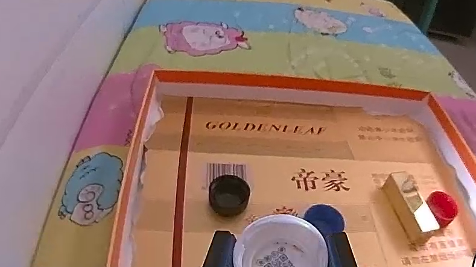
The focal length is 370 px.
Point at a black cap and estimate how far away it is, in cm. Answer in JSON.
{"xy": [228, 191], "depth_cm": 27.2}
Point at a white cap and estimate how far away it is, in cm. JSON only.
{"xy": [278, 254], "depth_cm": 12.0}
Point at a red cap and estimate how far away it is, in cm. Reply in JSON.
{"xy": [442, 205], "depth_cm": 29.8}
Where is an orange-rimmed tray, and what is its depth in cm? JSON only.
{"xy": [305, 142], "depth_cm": 34.2}
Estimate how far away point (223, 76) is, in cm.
35.8
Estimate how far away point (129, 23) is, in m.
0.499
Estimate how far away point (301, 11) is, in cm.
61.2
